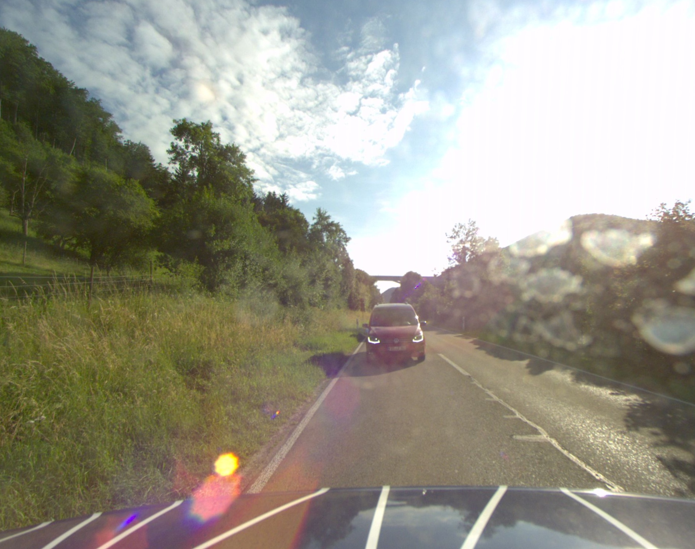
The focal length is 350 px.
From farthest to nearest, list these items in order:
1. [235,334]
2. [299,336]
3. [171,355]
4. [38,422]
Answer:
[299,336]
[235,334]
[171,355]
[38,422]

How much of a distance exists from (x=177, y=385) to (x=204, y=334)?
3.15 meters

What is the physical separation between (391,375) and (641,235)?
711cm

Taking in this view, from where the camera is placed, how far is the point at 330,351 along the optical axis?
509 inches

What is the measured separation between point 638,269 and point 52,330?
13.5m

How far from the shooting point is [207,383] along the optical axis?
23.0 ft

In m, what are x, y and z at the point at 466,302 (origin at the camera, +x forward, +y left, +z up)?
(35.32, -12.78, -2.95)

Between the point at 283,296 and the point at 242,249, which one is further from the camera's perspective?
the point at 283,296

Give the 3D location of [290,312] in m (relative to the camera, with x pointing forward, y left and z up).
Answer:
(17.49, 2.71, -1.95)

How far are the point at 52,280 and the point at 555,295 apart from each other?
21.9m

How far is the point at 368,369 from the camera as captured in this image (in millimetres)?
9711

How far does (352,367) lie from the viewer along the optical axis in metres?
10.1

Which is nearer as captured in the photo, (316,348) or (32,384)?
(32,384)

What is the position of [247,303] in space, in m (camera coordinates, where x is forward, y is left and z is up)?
(15.54, 4.21, -1.32)

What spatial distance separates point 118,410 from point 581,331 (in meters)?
17.4

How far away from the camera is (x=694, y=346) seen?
872 cm

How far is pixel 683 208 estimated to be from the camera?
25.6 feet

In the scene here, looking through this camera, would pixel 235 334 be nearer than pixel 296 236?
Yes

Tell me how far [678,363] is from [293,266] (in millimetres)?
19242

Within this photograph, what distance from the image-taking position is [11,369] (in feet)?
16.0

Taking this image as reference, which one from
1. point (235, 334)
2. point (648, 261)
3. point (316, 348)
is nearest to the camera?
point (648, 261)

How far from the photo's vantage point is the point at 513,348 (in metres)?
12.9

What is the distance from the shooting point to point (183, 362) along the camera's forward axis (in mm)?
7068
